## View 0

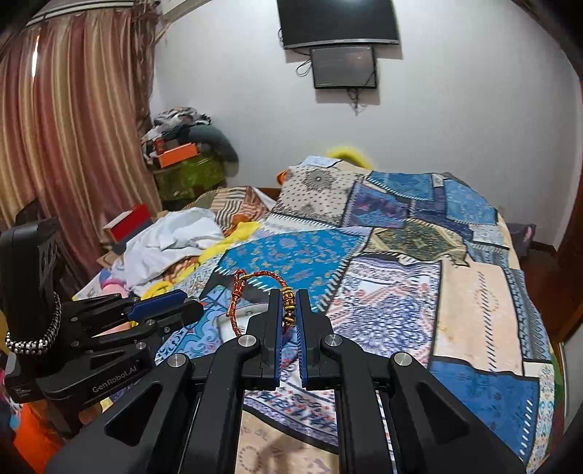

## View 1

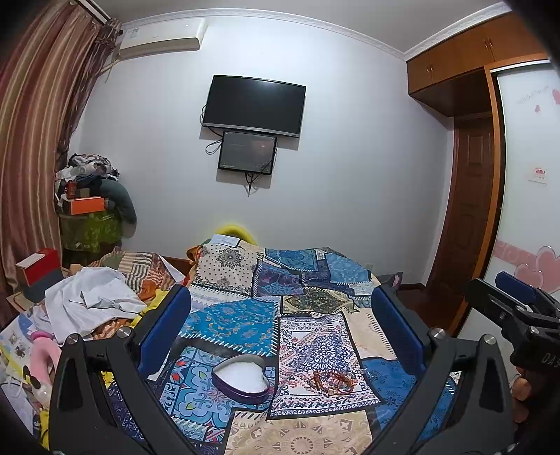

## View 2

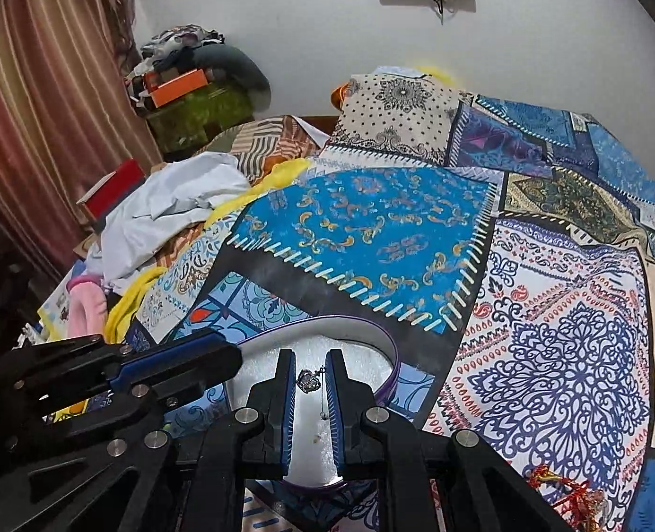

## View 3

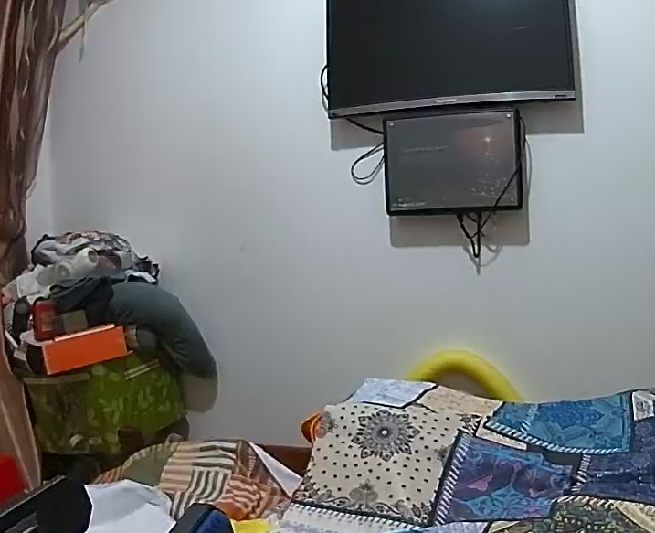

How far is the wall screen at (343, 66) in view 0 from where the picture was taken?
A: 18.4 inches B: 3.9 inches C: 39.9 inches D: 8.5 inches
C
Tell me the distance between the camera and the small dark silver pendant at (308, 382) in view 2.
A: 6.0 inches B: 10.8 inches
A
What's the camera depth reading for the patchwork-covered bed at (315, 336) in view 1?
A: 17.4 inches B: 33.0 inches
A
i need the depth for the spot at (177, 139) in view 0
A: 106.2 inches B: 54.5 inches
B
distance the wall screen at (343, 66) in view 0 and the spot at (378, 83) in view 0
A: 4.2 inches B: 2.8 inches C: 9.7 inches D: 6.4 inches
C
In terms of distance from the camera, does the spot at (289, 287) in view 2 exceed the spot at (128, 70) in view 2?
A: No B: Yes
A
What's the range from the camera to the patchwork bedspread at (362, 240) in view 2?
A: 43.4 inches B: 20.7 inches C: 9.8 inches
C
